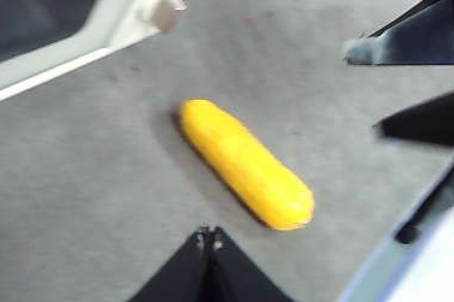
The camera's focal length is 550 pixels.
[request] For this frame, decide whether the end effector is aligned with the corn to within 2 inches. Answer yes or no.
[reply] No
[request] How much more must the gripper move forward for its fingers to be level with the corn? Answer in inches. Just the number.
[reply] 11.4
